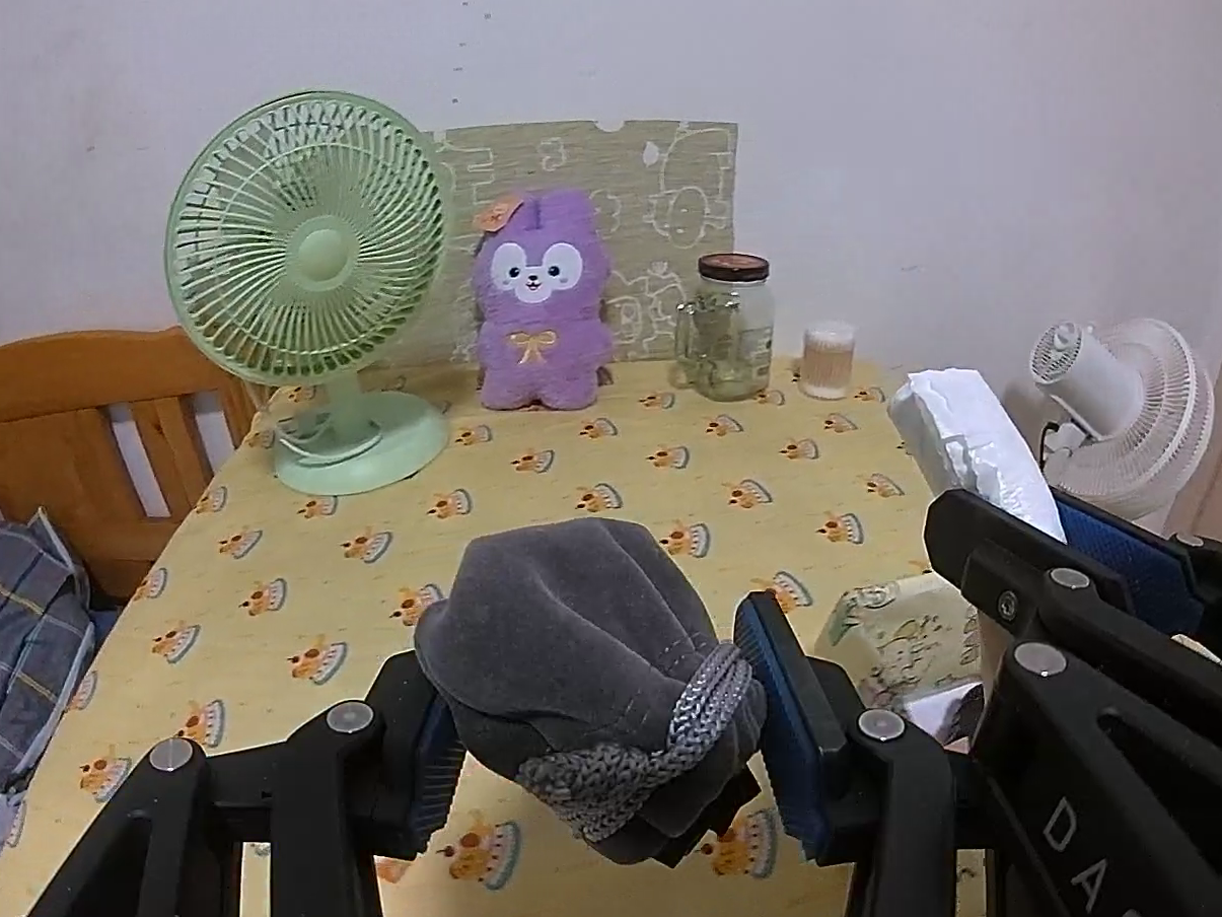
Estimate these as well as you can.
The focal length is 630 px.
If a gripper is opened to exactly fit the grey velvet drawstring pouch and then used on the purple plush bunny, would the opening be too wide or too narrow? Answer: Too narrow
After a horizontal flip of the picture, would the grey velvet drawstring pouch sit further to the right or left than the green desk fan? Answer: Left
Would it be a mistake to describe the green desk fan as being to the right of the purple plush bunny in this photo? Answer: Yes
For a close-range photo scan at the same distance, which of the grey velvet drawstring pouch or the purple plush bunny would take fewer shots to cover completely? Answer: The grey velvet drawstring pouch
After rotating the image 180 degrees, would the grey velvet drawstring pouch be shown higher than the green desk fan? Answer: Yes
